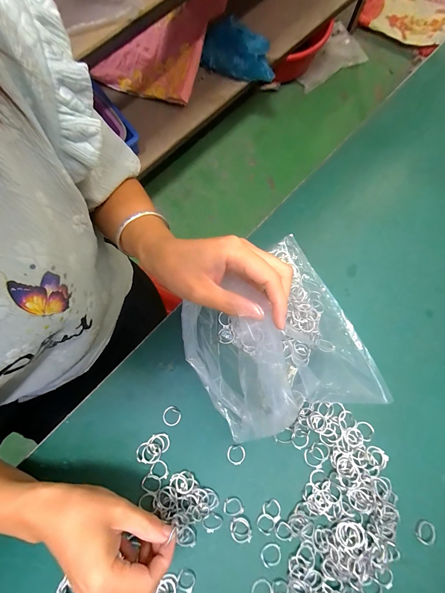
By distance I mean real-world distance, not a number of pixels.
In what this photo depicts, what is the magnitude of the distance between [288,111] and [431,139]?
0.98m

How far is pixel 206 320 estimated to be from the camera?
29.0 centimetres

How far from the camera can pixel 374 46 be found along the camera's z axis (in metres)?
1.18

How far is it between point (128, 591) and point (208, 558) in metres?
0.12

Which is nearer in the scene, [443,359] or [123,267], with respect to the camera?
[443,359]

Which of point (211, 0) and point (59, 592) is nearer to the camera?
point (59, 592)

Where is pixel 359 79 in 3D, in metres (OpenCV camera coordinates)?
(0.582, -0.922, 1.119)

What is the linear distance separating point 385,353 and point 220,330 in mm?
212

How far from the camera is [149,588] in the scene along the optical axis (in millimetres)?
207

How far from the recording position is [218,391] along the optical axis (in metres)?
0.29

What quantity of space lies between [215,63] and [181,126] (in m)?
0.24

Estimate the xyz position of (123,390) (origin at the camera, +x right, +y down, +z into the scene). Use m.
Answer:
(-0.118, 0.113, 0.316)

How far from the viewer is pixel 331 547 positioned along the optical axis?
0.28 metres

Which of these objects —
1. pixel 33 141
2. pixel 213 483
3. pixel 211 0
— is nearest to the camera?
pixel 33 141

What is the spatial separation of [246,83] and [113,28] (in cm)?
54.0

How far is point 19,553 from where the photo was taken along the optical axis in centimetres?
28.9

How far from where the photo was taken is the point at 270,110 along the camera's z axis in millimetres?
1171

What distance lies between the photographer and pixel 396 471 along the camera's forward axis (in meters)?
0.31

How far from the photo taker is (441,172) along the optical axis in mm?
369

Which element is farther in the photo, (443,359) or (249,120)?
(249,120)

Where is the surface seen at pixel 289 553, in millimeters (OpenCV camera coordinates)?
(73, 280, 288)

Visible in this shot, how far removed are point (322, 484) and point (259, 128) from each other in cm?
133.1

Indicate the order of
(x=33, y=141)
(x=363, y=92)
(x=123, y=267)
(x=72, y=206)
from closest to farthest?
(x=33, y=141), (x=72, y=206), (x=123, y=267), (x=363, y=92)
